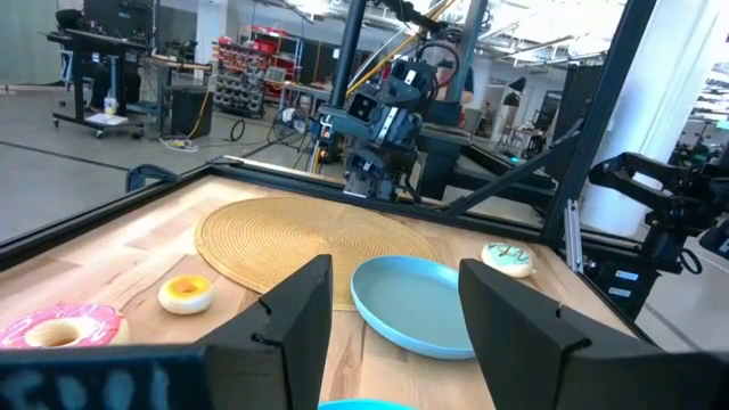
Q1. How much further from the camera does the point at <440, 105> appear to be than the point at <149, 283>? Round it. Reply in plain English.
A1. Looks like 69 cm.

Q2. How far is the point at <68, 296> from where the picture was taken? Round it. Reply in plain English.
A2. Around 34 cm.

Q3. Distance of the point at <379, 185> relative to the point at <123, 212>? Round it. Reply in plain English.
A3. Just about 44 cm.

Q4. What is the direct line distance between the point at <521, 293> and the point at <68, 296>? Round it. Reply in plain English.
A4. My estimate is 41 cm.

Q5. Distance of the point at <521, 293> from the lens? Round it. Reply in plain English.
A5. The point at <521, 293> sits about 8 cm away.

